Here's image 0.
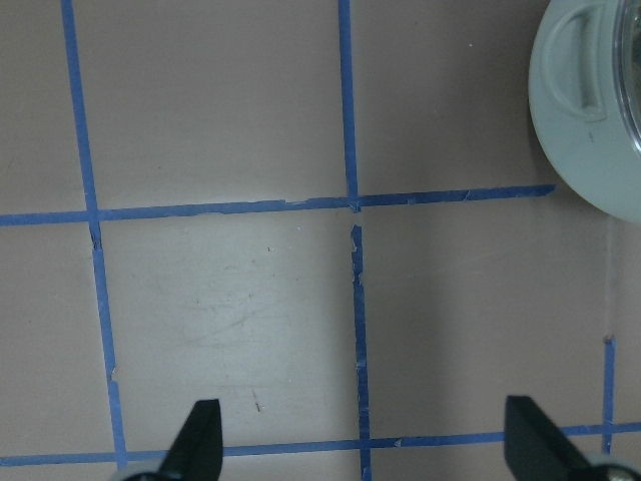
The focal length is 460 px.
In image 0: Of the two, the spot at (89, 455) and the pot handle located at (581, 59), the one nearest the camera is the pot handle located at (581, 59).
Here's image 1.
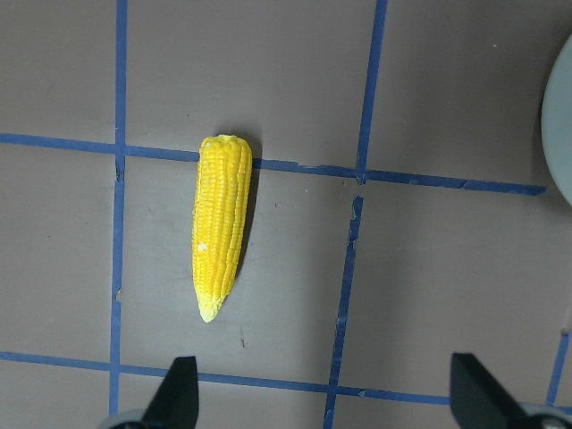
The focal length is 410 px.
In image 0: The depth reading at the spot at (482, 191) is 424mm.
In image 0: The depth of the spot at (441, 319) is 440mm.
